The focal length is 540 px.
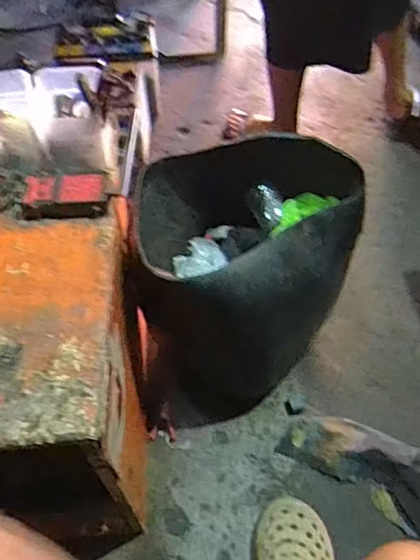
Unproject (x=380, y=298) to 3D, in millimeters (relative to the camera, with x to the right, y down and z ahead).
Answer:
(372, 40, 1161)

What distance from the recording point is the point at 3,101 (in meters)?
0.73

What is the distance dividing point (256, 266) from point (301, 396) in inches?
15.12

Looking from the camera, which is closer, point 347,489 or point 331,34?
point 347,489

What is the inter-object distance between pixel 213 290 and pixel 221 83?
1.04 meters

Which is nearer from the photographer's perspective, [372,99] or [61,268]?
[61,268]

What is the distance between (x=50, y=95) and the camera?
2.367 ft

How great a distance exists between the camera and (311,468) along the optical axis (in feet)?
3.18

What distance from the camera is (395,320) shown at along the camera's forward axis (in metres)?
1.14

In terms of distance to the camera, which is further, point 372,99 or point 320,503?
point 372,99

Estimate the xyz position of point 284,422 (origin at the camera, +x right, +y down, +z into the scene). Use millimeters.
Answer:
(142, 272, 1027)

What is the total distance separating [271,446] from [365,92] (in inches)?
44.47

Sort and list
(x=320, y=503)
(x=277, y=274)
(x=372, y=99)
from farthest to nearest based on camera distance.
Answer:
(x=372, y=99) > (x=320, y=503) > (x=277, y=274)

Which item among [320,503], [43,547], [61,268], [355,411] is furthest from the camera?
[355,411]

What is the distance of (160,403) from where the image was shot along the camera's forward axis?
103.2 centimetres

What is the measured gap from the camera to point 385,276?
4.030 ft

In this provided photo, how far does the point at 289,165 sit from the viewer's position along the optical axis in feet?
3.26

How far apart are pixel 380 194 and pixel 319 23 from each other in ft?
1.57

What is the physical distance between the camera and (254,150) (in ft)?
3.29

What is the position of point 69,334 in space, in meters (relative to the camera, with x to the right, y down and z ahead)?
(-0.153, 0.059, 0.597)

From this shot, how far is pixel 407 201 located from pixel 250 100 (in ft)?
1.77

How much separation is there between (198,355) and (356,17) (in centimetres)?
73.4

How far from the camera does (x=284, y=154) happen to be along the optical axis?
99.1 cm
